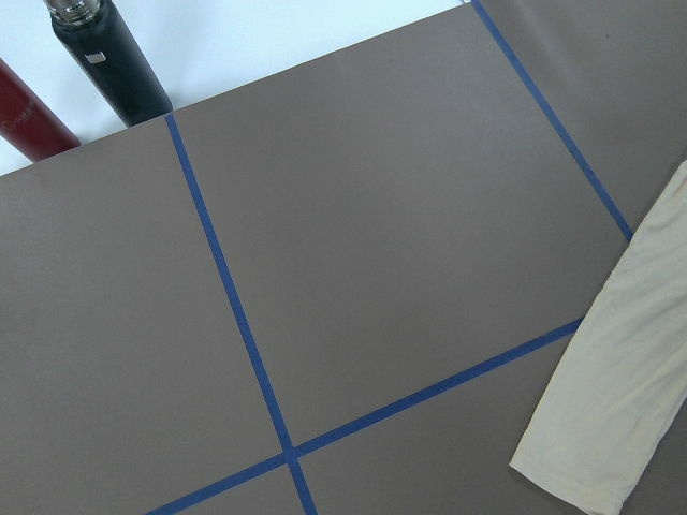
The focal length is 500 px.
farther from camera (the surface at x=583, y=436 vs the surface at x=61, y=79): the surface at x=61, y=79
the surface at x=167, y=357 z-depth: 47.5 cm
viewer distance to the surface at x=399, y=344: 48.2 cm
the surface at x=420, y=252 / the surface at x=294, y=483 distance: 25.1 cm
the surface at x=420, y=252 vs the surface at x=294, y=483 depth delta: 8.6 cm
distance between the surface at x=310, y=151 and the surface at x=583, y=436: 39.7 cm
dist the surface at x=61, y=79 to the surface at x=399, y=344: 52.1 cm
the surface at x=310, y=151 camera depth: 56.8 cm
